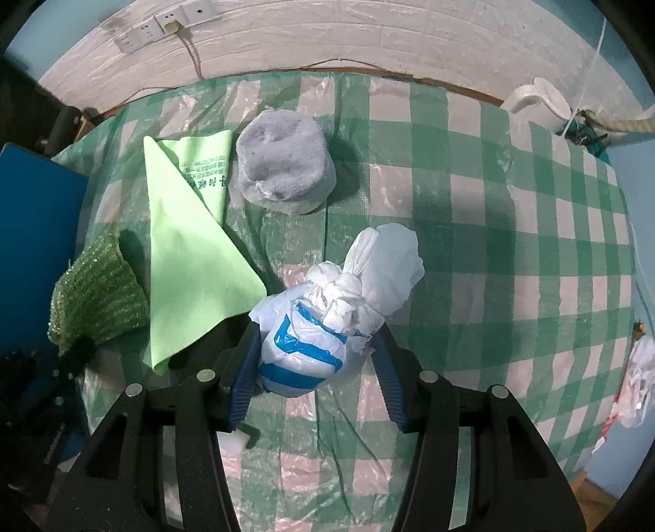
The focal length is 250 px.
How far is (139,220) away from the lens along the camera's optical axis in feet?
0.506

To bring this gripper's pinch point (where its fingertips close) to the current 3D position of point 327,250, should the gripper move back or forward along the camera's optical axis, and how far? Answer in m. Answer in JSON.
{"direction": "forward", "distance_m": 0.026}

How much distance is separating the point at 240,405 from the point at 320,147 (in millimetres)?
115

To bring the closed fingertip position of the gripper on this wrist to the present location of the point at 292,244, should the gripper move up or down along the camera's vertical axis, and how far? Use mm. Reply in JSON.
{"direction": "up", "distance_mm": 50}

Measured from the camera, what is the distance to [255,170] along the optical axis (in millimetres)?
117

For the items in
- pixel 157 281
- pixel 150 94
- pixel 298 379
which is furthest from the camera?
pixel 150 94

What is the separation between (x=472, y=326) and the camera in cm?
14.7

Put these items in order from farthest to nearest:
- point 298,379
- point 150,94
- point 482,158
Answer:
point 150,94 → point 482,158 → point 298,379

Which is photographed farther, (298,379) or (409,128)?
(409,128)

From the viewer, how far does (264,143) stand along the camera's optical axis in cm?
11.3

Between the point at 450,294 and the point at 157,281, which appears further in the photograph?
the point at 450,294

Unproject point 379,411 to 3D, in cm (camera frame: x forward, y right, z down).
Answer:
(14.5, 4.1, 9.8)

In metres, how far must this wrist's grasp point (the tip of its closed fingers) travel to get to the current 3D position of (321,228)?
0.065

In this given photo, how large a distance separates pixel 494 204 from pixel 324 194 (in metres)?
0.127

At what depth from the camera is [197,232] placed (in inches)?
5.87

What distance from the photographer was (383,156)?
0.503 ft

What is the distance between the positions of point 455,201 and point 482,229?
29 mm

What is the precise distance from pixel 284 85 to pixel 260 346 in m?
0.169

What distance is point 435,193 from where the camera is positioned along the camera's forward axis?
0.153 meters

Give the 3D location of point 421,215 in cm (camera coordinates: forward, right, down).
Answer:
(15.4, 6.8, -3.2)

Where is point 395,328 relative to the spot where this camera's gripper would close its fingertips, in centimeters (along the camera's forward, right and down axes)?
(2.2, 4.8, 0.4)

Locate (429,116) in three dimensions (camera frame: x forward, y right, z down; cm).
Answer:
(14.5, 8.0, -10.7)

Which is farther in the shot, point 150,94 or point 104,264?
point 150,94

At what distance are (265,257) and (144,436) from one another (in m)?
0.124

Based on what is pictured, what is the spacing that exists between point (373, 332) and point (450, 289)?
8.4cm

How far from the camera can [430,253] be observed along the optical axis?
153 mm

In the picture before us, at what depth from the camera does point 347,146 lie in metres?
0.154
